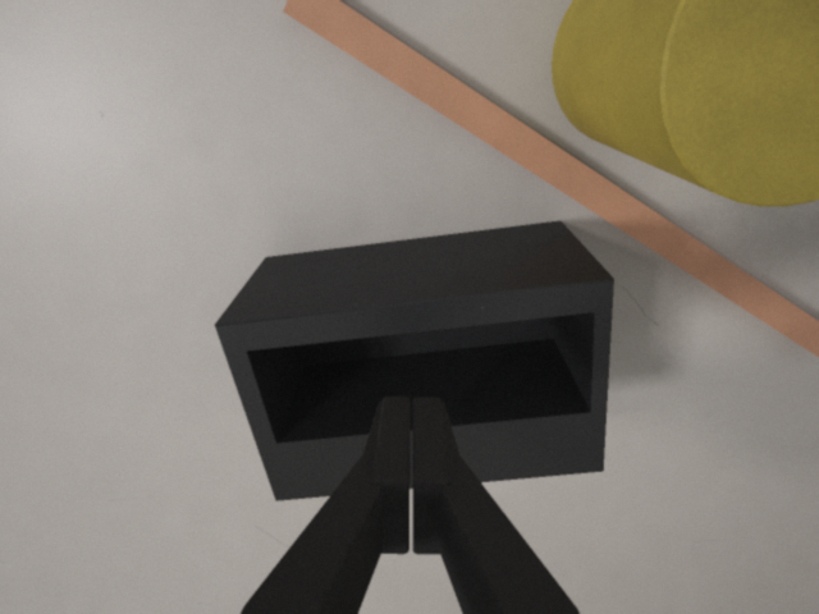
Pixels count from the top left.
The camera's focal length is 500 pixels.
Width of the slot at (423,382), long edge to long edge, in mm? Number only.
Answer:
36
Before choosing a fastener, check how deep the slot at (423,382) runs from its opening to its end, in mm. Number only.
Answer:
47
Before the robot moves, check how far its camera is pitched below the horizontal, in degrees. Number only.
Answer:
64
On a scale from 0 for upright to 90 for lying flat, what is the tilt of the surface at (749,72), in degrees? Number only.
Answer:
90
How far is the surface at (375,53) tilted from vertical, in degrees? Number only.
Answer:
90
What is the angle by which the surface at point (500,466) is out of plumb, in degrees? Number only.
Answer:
90
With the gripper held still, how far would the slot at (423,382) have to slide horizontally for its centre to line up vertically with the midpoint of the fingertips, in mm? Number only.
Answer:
4
